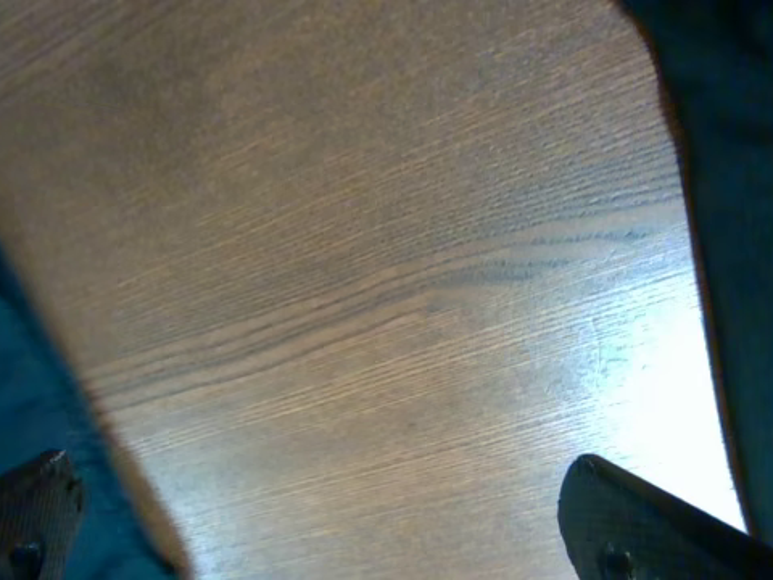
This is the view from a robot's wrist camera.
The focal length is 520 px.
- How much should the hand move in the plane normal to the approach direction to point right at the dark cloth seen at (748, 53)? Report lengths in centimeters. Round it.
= right 16 / up 7
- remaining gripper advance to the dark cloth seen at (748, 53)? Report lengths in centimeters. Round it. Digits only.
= 15
